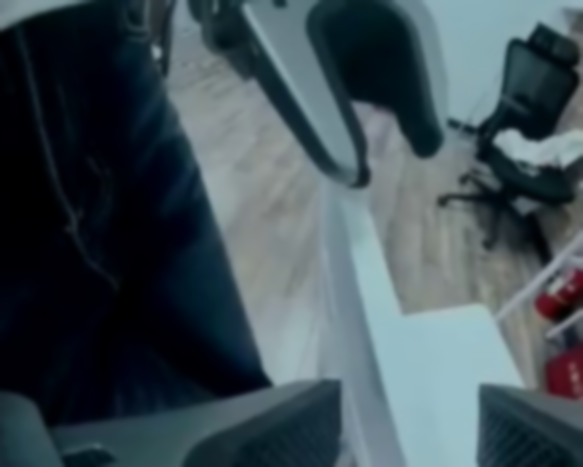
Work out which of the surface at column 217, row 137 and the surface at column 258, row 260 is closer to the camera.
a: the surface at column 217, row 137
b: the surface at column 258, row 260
b
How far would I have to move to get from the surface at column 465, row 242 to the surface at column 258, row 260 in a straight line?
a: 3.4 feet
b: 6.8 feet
a
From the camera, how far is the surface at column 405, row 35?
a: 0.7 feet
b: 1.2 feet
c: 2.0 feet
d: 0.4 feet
d
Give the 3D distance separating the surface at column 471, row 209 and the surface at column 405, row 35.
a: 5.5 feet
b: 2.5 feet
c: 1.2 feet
a
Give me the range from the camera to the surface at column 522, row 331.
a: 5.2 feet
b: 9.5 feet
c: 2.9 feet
c
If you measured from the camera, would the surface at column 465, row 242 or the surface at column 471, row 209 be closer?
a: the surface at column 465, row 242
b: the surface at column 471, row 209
a
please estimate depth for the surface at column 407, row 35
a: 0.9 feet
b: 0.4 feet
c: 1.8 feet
b
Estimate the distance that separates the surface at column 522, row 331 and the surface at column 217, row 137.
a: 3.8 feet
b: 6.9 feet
b
